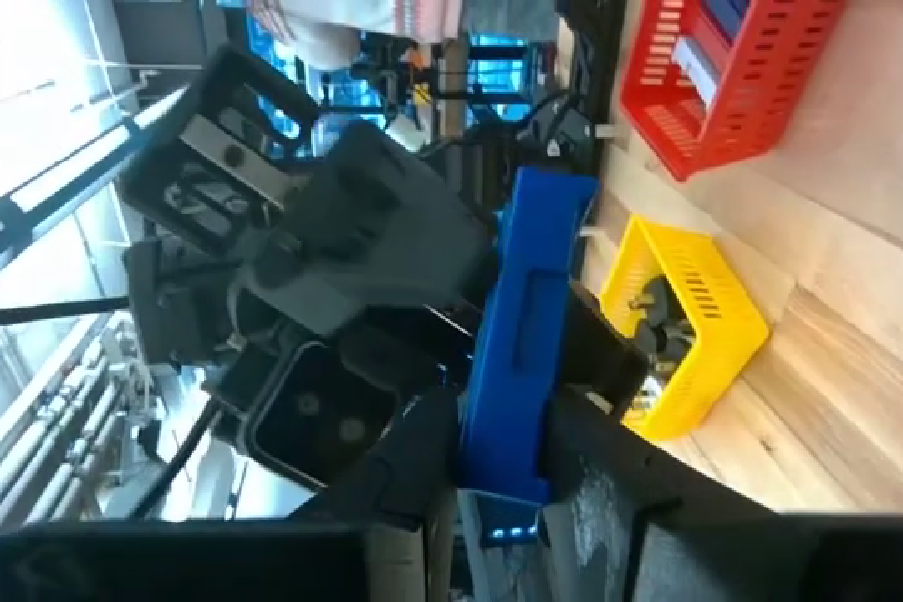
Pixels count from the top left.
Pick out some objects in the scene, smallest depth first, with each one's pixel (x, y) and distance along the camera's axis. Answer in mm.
red plastic basket: [778, 45]; 266 mm
yellow plastic basket: [728, 326]; 312 mm

